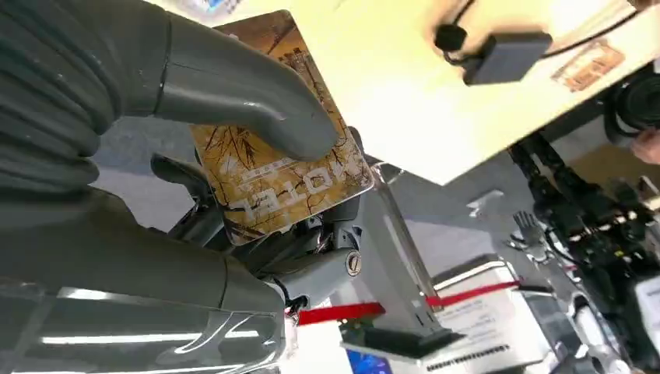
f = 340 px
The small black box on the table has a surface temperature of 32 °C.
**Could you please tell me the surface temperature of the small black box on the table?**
The small black box's surface temperature is 32 °C.

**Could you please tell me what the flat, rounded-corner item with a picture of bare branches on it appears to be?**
It appears to be a printed card with the word "HOTEL" on it.

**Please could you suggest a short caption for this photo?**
Robot hand at work beside a table

**please estimate depth for the small black box at pixel x=506, y=58
In m, please.**
Around 0.32 m

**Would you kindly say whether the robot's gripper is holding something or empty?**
Holding something

